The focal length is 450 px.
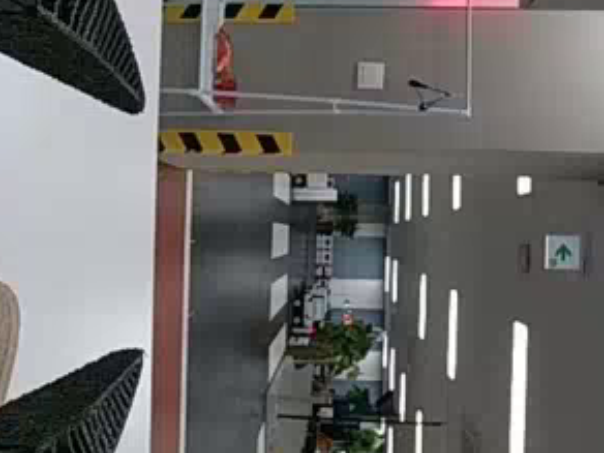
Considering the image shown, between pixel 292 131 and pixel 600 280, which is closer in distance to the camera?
pixel 292 131

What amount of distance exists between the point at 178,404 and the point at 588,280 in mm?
2892

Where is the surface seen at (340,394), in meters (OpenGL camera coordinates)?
(0.773, -3.343, -8.866)

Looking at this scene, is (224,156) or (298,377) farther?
(298,377)

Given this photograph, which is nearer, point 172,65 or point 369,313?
point 172,65

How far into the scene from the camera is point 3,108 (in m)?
0.34

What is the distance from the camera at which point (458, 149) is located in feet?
6.78

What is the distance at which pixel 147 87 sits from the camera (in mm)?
571

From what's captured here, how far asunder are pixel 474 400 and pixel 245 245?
327.3 cm

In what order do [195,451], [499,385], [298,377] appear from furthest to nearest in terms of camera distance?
[298,377] → [499,385] → [195,451]

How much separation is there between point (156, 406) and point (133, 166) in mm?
2628

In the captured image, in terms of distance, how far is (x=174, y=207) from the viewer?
294.1 centimetres

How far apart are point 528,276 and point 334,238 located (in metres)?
6.13

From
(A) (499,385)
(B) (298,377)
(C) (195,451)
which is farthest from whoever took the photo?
(B) (298,377)

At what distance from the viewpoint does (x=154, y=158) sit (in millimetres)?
595

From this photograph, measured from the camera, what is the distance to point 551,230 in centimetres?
340.4

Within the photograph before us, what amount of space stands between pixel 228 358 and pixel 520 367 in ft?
8.86

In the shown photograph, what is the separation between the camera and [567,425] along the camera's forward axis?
3.04 m

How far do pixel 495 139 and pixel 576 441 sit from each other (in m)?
2.31

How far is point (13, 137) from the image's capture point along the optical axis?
1.152 feet

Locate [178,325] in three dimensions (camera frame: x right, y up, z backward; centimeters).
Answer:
(-83.5, -67.9, -309.7)

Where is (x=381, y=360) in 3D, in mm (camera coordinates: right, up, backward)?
(1655, -2780, -9158)

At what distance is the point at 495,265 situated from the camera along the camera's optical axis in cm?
465.1
